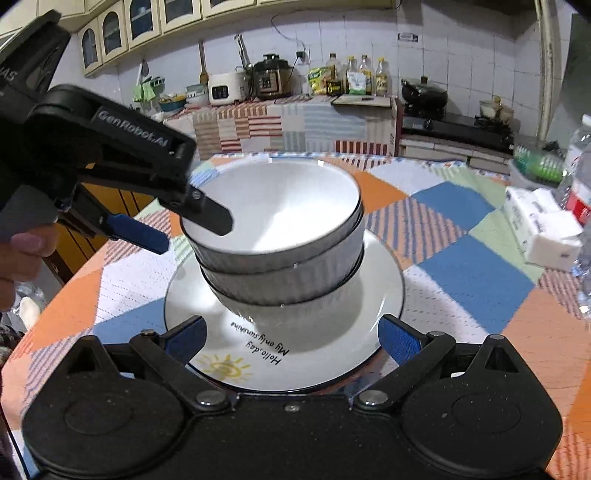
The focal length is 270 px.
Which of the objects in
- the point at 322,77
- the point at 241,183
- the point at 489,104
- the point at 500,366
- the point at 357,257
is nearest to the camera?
the point at 500,366

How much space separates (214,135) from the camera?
1.393 meters

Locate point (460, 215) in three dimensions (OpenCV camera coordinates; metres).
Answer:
(0.256, -0.061, 0.360)

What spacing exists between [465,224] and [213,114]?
54.69 inches

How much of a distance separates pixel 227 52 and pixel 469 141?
1.550 meters

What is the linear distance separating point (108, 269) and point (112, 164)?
0.316 m

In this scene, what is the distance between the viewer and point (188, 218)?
151mm

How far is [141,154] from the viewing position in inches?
3.77

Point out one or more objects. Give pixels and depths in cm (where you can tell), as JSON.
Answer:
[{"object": "white tissue pack", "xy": [543, 225]}, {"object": "white plate", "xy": [373, 295], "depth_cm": 21.8}]

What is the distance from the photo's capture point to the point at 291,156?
605 mm

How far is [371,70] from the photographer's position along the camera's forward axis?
1269 mm

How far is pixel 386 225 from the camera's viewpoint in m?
0.357

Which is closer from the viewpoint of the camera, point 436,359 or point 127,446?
point 127,446

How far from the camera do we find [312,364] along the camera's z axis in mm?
182

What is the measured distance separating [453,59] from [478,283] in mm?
1562

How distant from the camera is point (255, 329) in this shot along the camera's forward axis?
21.5cm

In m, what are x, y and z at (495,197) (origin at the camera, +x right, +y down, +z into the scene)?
(0.372, -0.107, 0.395)

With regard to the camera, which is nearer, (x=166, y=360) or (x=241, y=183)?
(x=166, y=360)
